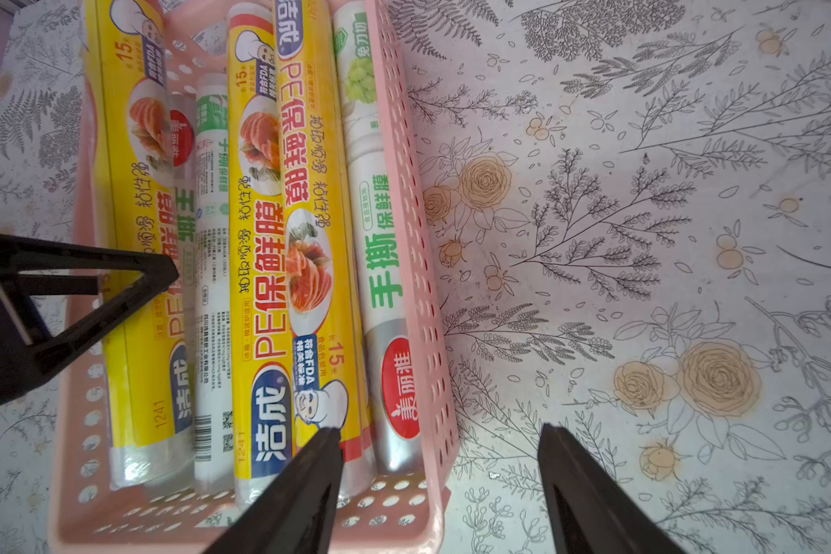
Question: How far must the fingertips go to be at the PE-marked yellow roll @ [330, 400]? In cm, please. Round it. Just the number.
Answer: 9

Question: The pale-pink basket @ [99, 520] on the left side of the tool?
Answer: yep

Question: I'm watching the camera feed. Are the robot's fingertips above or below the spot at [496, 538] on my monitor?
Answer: above

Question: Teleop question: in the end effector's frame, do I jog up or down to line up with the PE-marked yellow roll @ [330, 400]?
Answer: down

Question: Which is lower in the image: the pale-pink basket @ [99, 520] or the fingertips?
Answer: the pale-pink basket @ [99, 520]

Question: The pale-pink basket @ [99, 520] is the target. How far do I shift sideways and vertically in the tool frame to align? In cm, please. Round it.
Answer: 22 to the left and 13 down

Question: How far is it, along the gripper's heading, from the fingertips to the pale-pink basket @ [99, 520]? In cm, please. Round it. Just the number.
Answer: 5

